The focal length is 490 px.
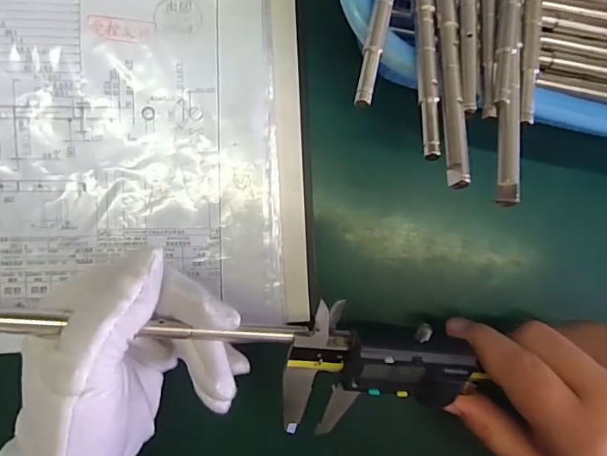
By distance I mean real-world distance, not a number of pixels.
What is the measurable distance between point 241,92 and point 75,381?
0.543ft

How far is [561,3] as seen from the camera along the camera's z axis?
267mm

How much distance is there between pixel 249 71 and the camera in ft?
0.873

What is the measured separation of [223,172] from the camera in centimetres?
26.4

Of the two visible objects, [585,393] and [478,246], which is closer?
[585,393]

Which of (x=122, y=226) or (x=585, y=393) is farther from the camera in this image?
(x=122, y=226)

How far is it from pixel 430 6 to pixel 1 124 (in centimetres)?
22.0

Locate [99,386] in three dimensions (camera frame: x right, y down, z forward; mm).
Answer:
(-76, 59, 177)

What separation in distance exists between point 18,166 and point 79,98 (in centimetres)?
4.8

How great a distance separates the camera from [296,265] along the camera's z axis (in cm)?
27.3

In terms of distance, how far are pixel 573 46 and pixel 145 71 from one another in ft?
0.754

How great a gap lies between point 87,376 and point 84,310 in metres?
0.025

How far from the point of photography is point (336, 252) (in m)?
0.276

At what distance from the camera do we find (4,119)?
0.838 ft

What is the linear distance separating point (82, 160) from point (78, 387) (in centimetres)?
13.3

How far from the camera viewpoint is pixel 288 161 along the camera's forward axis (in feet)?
0.895

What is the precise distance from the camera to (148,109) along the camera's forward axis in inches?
10.30

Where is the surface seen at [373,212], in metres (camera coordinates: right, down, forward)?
(0.040, -0.009, 0.284)

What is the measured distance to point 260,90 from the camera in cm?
26.7

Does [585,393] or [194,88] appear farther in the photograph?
[194,88]

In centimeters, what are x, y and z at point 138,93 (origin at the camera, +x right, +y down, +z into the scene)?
(-8.8, -7.1, 26.1)
